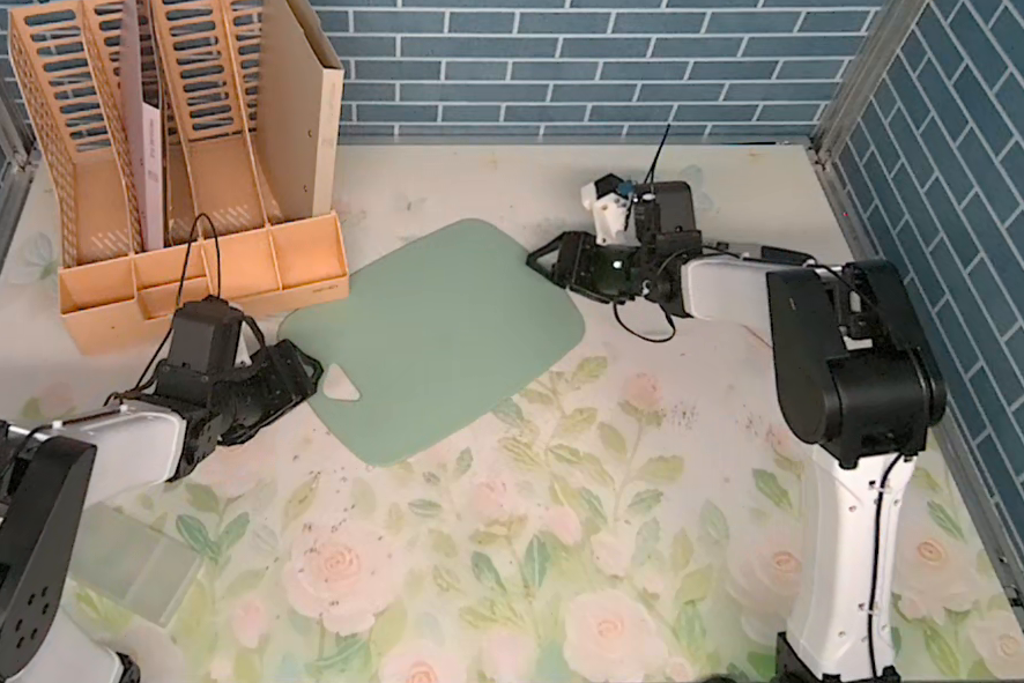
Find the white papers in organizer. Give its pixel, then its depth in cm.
(143, 134), 87.2 cm
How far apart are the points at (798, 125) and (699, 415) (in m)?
0.534
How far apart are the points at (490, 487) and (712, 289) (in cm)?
31.8
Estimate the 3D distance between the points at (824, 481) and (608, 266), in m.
0.382
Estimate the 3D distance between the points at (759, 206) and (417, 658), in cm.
74.8
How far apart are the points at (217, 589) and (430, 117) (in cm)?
69.3
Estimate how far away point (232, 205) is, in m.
1.157
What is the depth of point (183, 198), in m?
1.060
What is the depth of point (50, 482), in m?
0.478
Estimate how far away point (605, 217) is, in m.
1.007
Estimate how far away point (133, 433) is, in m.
0.609
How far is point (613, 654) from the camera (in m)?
0.808
